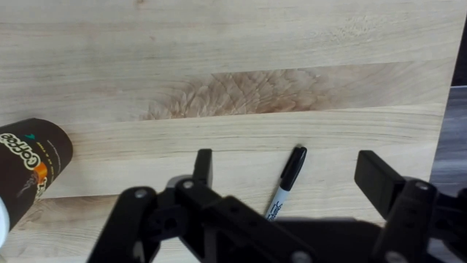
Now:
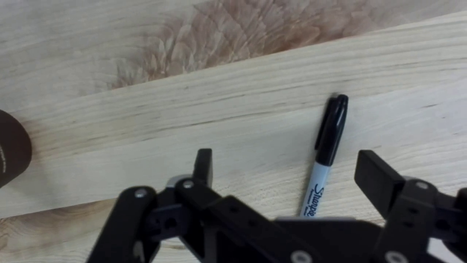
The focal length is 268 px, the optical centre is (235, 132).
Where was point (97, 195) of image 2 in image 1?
[119, 190]
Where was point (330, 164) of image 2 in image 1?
[289, 188]
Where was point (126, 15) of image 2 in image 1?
[162, 72]
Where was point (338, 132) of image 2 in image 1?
[297, 168]
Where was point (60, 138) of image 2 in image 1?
[97, 148]
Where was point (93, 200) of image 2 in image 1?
[115, 193]
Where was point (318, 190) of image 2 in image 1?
[278, 205]
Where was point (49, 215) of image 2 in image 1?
[79, 200]
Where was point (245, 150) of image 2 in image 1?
[233, 172]
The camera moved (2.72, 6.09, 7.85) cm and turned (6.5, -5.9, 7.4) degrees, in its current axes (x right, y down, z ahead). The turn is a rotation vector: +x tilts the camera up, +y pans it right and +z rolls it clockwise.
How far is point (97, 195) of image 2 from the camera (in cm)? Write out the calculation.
In image 1: (119, 190)
Lens distortion: small
Corrected for the turn = (119, 190) rotated by (-6.5, 5.9, -7.4) degrees = (157, 233)
Shift in x = 157 − 97 = 60 px
Pixels from centre = 157 − 235 = -78 px
Depth = (focal length × move right − pixels from centre × move ahead) / shift = (268 × 2.72 − (-78) × 7.85) / 60 = (728.96 − (-612.3)) / 60 = 1341.26 / 60 = 22.4 cm
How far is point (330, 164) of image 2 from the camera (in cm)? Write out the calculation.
In image 1: (289, 188)
Lens distortion: small
Corrected for the turn = (289, 188) rotated by (-6.5, 5.9, -7.4) degrees = (330, 213)
Shift in y = 213 − 164 = 49 px
Pixels from centre = 213 − 132 = 81 px
Depth = (focal length × move down − pixels from centre × move ahead) / shift = (268 × 6.09 − 81 × 7.85) / 49 = (1632.12 − 635.85) / 49 = 996.27 / 49 = 20.3 cm
